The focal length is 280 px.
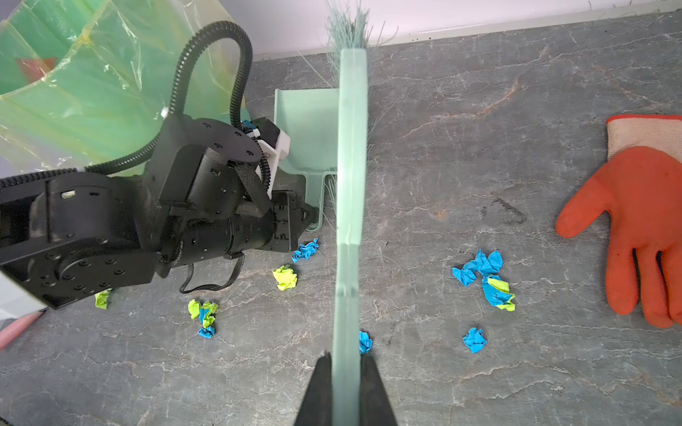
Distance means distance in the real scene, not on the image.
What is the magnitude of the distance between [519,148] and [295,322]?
0.367 metres

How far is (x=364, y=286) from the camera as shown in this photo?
1.200ft

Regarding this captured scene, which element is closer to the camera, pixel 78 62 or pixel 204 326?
pixel 78 62

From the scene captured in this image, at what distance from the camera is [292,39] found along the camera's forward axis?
58.0 cm

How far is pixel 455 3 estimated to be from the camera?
46.8 centimetres

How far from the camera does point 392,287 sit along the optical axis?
0.355 metres

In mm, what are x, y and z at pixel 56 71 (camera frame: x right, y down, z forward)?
(-262, -121, 259)

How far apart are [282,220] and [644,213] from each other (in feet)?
1.238

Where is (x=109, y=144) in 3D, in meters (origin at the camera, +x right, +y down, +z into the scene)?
(-0.275, -0.077, 0.335)

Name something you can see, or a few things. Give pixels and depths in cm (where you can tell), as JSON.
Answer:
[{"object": "orange glove", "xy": [657, 223], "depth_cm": 27.7}, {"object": "pale green brush", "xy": [352, 189]}]

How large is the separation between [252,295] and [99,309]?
306 mm

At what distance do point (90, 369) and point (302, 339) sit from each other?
37.1 centimetres

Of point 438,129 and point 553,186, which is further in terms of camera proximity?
point 438,129

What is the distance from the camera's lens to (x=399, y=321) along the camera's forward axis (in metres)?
0.338

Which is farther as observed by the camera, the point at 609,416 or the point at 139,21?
the point at 139,21

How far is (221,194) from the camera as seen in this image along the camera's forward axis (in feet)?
0.706

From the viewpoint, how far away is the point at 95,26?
10.55 inches

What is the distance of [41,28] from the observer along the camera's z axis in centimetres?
39.1
